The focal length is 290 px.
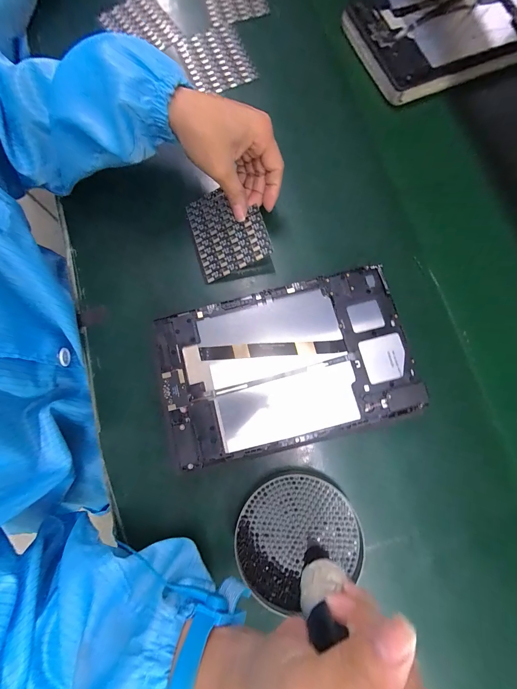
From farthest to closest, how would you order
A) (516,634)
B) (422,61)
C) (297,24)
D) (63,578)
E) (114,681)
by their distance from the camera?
(297,24) → (422,61) → (516,634) → (63,578) → (114,681)

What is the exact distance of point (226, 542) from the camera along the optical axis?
27.3 cm

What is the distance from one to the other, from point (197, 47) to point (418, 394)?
0.512 m

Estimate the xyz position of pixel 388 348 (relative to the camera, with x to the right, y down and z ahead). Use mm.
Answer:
(127, 4, 280)

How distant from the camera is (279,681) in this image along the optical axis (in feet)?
0.437

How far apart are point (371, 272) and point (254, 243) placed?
12.5 centimetres

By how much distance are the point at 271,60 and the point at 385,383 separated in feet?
1.817

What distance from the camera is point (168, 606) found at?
7.92 inches

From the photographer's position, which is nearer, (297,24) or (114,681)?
(114,681)

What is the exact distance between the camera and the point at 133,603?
0.725 ft

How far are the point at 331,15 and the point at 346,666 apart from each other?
26.31 inches

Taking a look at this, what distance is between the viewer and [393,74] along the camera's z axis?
1.166 feet

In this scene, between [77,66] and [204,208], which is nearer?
[77,66]

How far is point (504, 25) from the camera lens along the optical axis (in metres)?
0.377

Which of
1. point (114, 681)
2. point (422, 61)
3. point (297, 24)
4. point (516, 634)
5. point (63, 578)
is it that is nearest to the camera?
point (114, 681)

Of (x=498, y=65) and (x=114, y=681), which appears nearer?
(x=114, y=681)

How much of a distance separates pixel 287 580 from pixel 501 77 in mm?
676

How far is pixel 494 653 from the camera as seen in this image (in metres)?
0.249

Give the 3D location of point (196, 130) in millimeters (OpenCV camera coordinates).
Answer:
(-53, -184, 246)

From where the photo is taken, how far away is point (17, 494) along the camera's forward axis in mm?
233

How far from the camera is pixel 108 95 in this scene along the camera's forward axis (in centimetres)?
22.9

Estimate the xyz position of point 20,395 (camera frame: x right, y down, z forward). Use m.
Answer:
(-0.210, 0.045, 0.253)

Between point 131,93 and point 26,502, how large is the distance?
0.339 m
